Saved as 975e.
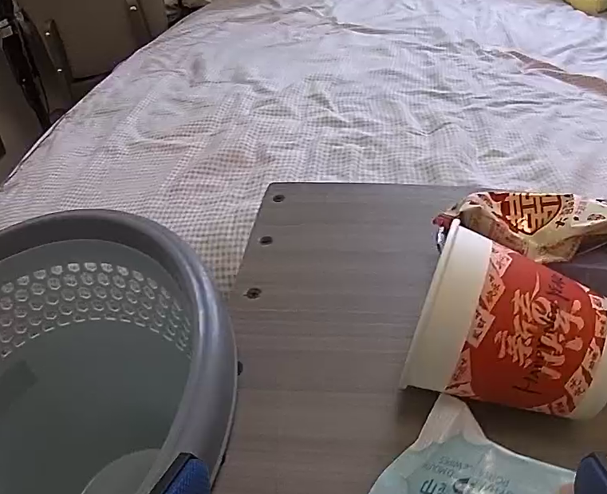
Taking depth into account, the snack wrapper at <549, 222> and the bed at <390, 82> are 54.4 centimetres apart.
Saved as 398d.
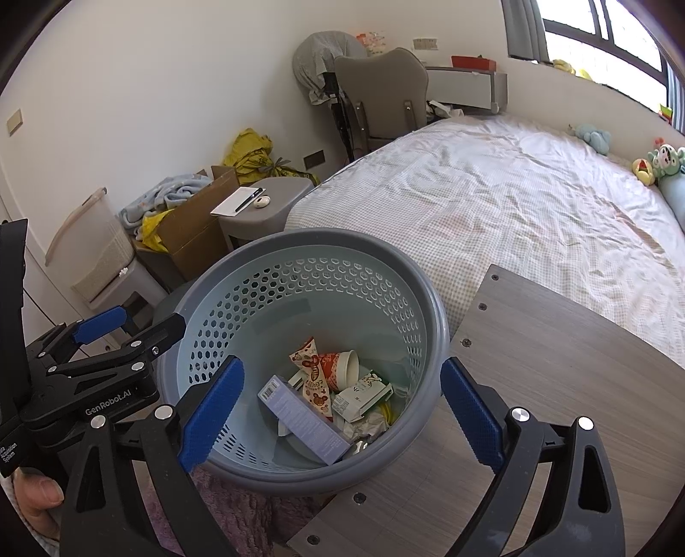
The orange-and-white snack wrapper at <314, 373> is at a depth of 37.5 centimetres.
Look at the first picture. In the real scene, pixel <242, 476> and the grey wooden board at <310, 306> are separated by 9.5 centimetres, point to point.
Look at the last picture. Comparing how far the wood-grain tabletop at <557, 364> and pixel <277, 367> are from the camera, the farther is pixel <277, 367>.
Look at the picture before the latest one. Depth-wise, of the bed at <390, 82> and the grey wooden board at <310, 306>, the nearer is the grey wooden board.
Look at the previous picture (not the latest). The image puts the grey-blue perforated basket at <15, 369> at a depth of 33.7 centimetres.
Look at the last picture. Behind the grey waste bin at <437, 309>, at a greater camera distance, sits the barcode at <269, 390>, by 15.3 centimetres.
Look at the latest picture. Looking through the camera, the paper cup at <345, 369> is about 37.9 centimetres away.
